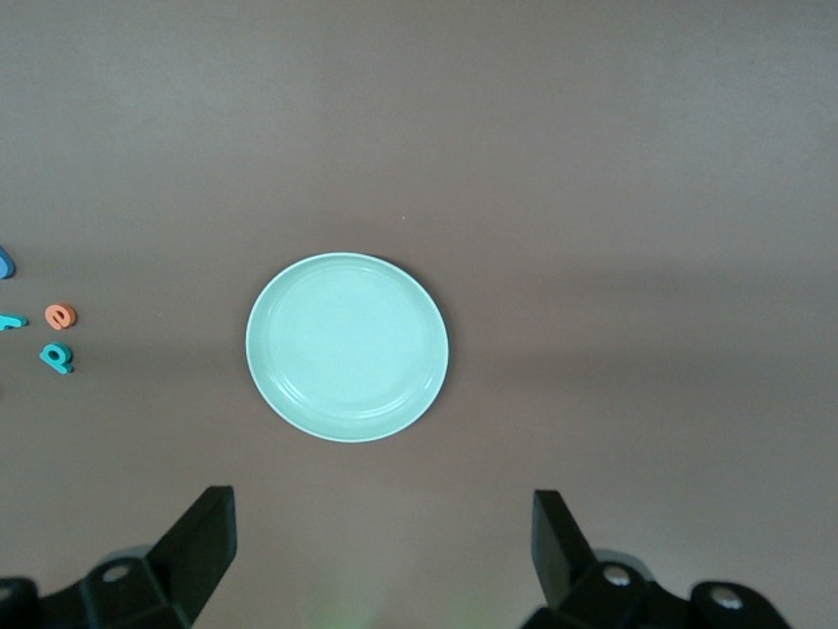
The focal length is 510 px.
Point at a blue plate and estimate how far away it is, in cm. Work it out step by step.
Position in the image: (347, 340)
Opposite edges: (246, 347), (447, 347)
Size in the image = 447 − 246 = 201 px
Actual size ≈ 20.0 cm
Distance = focal length × actual size / size in the image = 510 × 20.0 / 201 = 50.7 cm
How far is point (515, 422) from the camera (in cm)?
54.2
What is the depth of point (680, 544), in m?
0.581
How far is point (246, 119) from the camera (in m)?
0.459
